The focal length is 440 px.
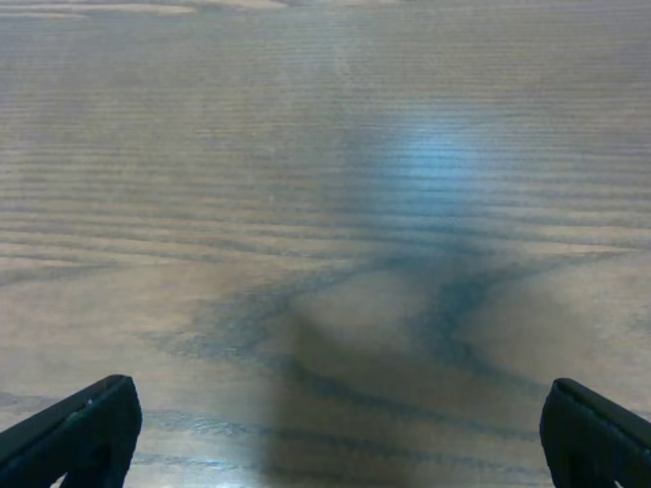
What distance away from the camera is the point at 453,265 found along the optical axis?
0.208m

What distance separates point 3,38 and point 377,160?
0.871ft

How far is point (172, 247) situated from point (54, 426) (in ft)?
0.512

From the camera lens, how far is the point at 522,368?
0.614 feet

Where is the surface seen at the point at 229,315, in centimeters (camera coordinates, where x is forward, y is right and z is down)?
(20.6, -4.4, 3.3)

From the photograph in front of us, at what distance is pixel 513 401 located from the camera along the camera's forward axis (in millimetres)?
182

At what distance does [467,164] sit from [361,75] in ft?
0.277

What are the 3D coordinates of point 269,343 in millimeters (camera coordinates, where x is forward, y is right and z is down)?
(199, -25, 45)

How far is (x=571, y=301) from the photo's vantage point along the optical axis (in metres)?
0.197

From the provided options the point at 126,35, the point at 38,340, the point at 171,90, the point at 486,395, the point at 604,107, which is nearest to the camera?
the point at 486,395

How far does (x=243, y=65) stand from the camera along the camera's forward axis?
26.9cm

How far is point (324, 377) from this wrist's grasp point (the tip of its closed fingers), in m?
0.099

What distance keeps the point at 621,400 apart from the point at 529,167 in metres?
0.117

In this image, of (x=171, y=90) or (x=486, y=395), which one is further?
(x=171, y=90)

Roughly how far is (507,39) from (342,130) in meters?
0.120

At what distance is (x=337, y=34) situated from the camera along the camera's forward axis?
0.275 meters

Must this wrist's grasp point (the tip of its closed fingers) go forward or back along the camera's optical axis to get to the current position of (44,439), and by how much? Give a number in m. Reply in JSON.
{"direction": "back", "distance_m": 0.026}

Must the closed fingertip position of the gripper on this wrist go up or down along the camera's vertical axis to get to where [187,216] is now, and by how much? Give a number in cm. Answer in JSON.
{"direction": "up", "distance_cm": 4.8}

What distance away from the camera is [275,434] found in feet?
0.603

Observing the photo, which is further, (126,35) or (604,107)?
(126,35)

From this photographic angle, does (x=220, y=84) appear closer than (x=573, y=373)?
No

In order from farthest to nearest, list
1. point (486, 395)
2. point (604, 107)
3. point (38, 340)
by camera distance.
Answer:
point (604, 107), point (38, 340), point (486, 395)

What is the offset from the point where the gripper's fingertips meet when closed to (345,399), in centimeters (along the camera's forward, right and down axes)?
(9.2, 0.7, 3.2)

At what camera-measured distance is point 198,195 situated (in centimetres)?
23.4

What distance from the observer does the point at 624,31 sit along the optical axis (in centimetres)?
25.9

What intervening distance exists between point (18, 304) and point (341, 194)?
0.167m

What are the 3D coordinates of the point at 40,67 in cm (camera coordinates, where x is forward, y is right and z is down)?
(28.1, -18.1, -11.2)
